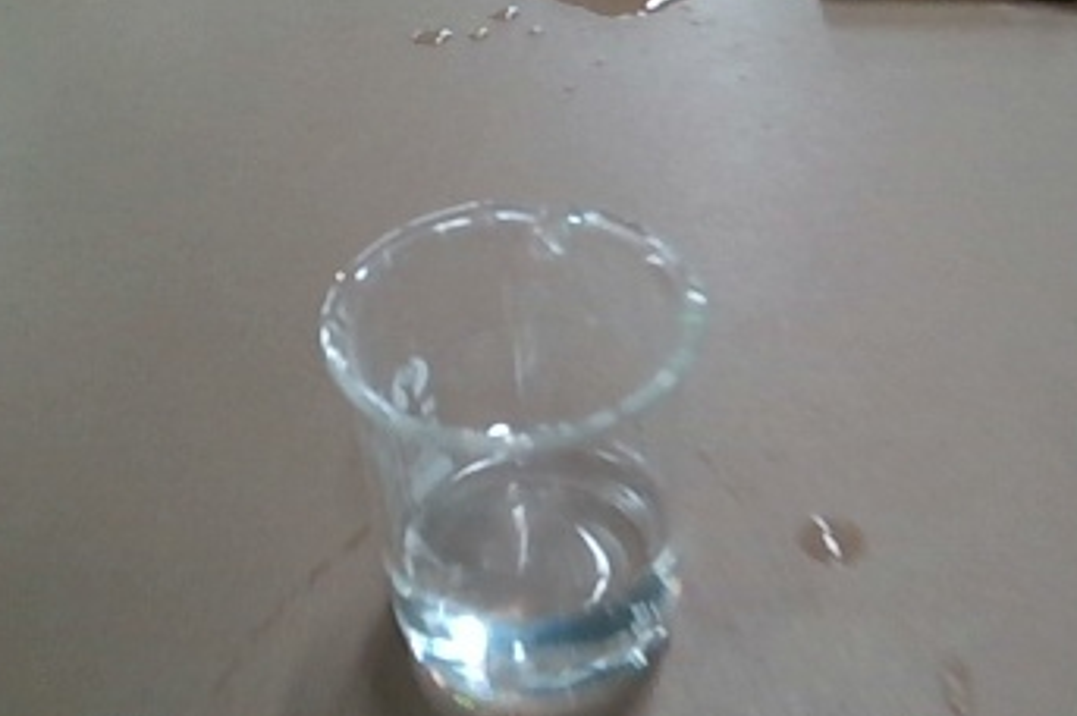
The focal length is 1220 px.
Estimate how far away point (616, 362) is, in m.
0.239
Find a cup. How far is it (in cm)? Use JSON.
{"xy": [507, 343], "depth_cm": 24.3}
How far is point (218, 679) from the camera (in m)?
0.181
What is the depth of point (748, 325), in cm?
24.8
